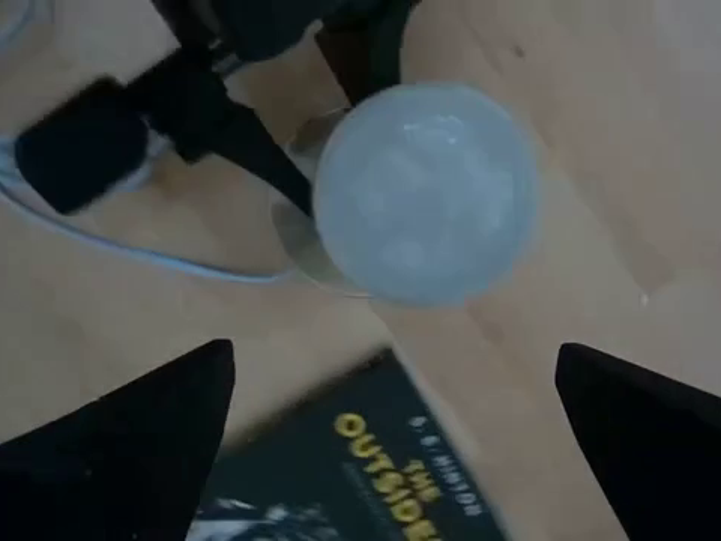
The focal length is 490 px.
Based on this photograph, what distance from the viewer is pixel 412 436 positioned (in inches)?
10.50

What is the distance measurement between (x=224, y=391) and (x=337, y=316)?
16.9cm

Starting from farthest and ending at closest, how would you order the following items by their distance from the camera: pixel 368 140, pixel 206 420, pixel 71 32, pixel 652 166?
pixel 652 166, pixel 71 32, pixel 368 140, pixel 206 420

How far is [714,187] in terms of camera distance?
27.5 cm

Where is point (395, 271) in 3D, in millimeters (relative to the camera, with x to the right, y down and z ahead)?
(10, 0, 136)

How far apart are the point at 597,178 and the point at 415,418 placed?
16.3 cm

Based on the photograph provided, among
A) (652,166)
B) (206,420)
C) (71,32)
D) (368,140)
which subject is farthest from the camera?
(652,166)

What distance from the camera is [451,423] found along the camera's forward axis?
0.28 meters

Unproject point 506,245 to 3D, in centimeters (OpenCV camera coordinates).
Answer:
(4.0, -0.7, 13.4)

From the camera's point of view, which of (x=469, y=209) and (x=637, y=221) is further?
(x=637, y=221)

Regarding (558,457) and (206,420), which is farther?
(558,457)

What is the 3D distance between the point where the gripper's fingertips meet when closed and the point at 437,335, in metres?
0.17

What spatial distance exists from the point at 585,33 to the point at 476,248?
190 mm

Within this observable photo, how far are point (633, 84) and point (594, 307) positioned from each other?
12.1cm

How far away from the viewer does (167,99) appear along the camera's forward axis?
15.5 cm

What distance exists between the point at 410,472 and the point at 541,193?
0.17m

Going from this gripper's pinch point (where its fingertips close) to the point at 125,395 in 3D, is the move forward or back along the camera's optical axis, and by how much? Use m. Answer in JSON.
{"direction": "back", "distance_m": 0.033}

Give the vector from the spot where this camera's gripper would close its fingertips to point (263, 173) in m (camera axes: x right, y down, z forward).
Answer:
(-0.044, -0.056, 0.074)

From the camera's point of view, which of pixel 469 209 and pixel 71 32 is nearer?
pixel 469 209

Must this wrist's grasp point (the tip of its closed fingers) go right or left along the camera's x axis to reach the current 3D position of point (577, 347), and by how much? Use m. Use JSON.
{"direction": "right", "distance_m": 0.038}

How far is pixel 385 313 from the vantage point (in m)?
0.27

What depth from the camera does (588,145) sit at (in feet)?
0.87

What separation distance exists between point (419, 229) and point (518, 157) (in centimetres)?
3.2

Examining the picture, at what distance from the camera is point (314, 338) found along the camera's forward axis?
0.27m

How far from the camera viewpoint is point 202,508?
25.9 centimetres

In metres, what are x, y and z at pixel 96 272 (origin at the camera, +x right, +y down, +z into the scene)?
(-0.140, 0.001, 0.254)

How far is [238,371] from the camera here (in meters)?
0.27
